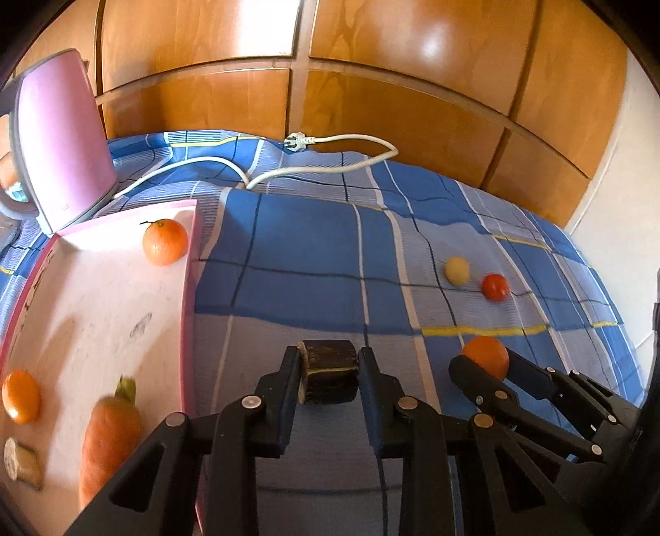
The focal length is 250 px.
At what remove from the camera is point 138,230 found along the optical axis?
18.5 cm

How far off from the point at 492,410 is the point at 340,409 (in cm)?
8.3

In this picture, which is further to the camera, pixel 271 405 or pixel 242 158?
pixel 242 158

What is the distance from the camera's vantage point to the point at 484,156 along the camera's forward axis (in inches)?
14.55

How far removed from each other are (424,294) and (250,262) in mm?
148

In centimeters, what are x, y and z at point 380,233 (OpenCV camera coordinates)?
(5.2, -5.2, 23.8)

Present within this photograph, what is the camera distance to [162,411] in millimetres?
108

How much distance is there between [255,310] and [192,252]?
63 mm

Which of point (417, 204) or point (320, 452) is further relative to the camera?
point (417, 204)

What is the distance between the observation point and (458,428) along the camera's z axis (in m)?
0.066

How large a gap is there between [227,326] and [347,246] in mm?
123

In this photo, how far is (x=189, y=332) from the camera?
133mm

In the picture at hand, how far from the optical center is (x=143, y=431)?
9.7cm

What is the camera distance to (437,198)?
1.041 ft

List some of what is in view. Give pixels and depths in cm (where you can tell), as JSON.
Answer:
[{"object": "stemmed tangerine", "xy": [165, 242], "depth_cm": 16.2}, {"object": "wooden panelling", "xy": [371, 83], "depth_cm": 28.8}, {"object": "carrot", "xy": [109, 437]}, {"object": "blue checked bedspread", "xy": [314, 264], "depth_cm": 20.6}, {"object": "pink tray", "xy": [188, 297], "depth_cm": 13.9}]

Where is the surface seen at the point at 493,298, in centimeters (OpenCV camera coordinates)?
(16.3, 1.1, 21.0)

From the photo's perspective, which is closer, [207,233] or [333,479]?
[333,479]

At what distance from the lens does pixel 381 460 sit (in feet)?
0.375
